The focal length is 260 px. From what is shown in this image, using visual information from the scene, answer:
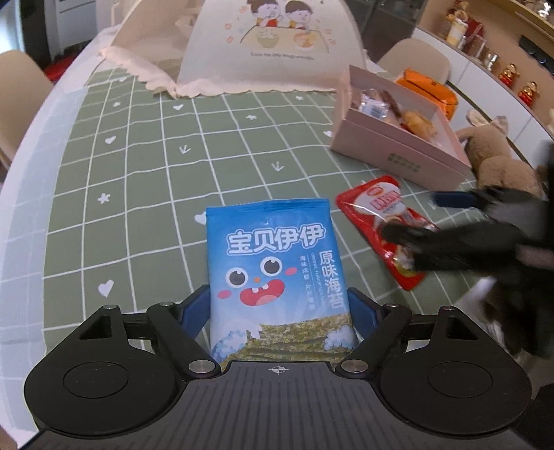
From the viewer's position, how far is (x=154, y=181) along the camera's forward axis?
0.806ft

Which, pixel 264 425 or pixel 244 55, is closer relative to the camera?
pixel 264 425

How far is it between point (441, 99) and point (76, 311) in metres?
0.701

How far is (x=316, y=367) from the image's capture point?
6.2 cm

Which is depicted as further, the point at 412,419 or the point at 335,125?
the point at 335,125

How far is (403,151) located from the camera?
0.978 ft

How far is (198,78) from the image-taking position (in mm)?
356

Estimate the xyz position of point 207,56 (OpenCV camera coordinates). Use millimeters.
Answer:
(-117, -281, 343)

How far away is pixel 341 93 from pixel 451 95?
31.6 centimetres

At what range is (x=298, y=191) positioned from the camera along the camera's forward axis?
0.276 m

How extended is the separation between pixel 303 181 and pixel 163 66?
371 millimetres

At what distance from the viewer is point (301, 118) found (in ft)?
1.168

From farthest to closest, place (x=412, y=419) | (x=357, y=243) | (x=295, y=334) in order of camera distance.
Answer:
(x=357, y=243) → (x=295, y=334) → (x=412, y=419)

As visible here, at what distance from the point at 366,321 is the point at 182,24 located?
705 mm

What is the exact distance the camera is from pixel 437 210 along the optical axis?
31.4 centimetres

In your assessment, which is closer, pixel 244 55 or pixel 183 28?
pixel 244 55

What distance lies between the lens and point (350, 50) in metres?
0.413

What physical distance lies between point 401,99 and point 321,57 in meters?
0.169

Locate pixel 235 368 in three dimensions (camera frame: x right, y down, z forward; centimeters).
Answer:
(-1.1, 3.6, 6.0)

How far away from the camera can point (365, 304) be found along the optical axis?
11.7cm

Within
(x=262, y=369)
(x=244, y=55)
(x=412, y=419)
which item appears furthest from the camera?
(x=244, y=55)

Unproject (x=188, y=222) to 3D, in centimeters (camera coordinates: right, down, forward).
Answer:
(-8.3, -0.6, 22.8)

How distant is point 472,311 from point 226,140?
36.5 centimetres
